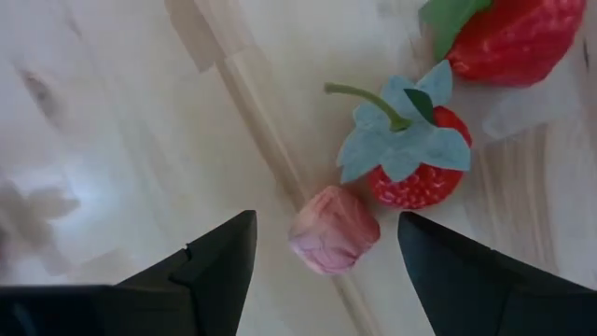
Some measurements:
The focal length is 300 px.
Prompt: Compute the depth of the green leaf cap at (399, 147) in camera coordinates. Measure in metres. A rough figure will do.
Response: About 0.08 m from the camera.

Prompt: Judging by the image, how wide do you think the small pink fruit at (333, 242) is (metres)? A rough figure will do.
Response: Around 0.03 m, I'd say.

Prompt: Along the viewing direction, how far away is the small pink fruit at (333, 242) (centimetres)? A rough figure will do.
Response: About 10 cm.

